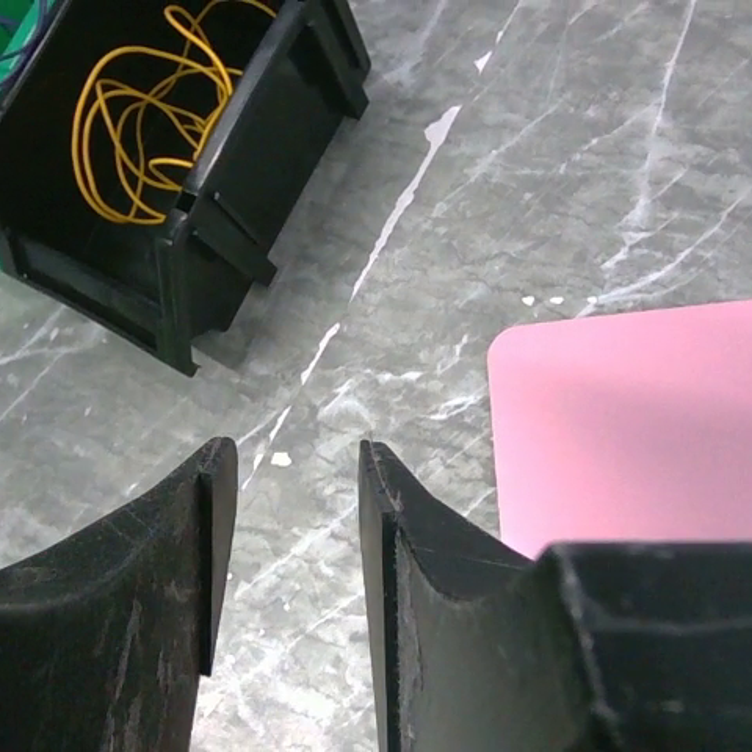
The Euclidean distance from the gripper fingertips to the black bin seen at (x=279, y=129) is 172 mm.
